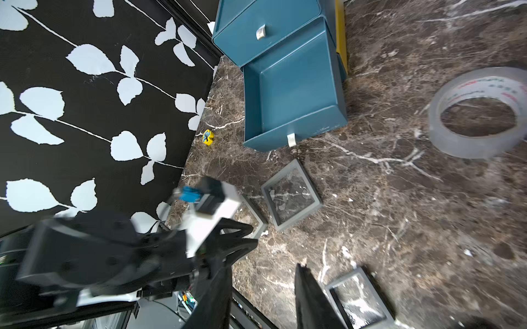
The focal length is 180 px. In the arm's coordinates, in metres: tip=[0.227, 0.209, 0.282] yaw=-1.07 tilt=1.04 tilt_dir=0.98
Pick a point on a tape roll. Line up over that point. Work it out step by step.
Tape roll: pixel (473, 147)
Going straight down, the gripper lands at: (367, 261)
Offset right in the picture ~ 0.149 m
Offset up in the picture ~ 0.125 m
Picture right, in the arm's axes = (cos(yaw), sin(yaw)) = (cos(-1.07), sin(-1.07)) = (0.480, -0.877)
Picture up, in the arm's axes = (-sin(yaw), cos(yaw)) = (0.877, 0.480)
Move = offset right * picture right + offset up * picture up = 0.149 * (0.480, -0.877) + 0.125 * (0.877, 0.480) = (0.181, -0.071) m
New position = tip + move = (0.227, 0.209) + (0.181, -0.071) = (0.408, 0.138) m
Distance to move = sqrt(0.181**2 + (-0.071)**2) = 0.194 m
Lined up to begin with (within 0.02 m)? 0.194 >= 0.02, so no
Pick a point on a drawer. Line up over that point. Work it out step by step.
Drawer: pixel (284, 15)
Going straight down, the gripper lands at: (367, 261)
Offset right in the picture ~ -0.018 m
Offset up in the picture ~ 0.335 m
Picture right, in the arm's axes = (cos(yaw), sin(yaw)) = (cos(-1.07), sin(-1.07)) = (0.480, -0.877)
Picture up, in the arm's axes = (-sin(yaw), cos(yaw)) = (0.877, 0.480)
Move = offset right * picture right + offset up * picture up = -0.018 * (0.480, -0.877) + 0.335 * (0.877, 0.480) = (0.285, 0.177) m
New position = tip + move = (0.227, 0.209) + (0.285, 0.177) = (0.512, 0.386) m
Distance to move = sqrt(0.285**2 + 0.177**2) = 0.335 m
Lined up to begin with (within 0.02 m)? 0.335 >= 0.02, so no
